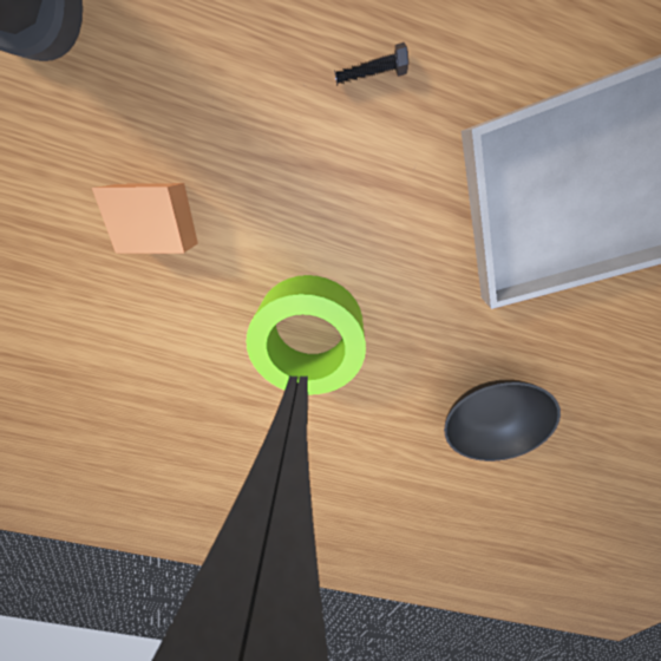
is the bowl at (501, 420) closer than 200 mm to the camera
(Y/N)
N

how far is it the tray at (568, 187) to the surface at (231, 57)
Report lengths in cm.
28.3

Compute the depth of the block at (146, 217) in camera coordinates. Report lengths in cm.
26.0

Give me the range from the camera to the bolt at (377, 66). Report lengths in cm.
22.0

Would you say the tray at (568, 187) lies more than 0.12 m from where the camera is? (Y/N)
Y

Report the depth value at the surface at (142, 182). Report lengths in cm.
27.5

